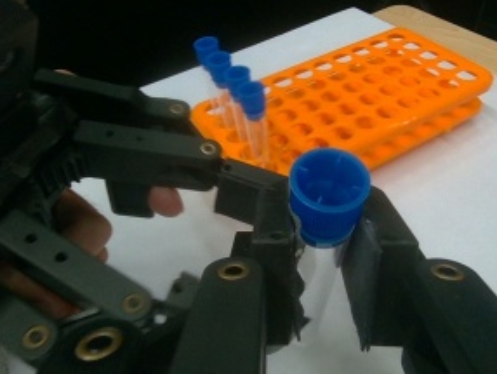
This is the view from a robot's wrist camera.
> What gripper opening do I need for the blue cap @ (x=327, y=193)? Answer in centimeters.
I'd say 1.7 cm.
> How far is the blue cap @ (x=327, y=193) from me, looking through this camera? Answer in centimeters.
Depth: 9.5 cm.
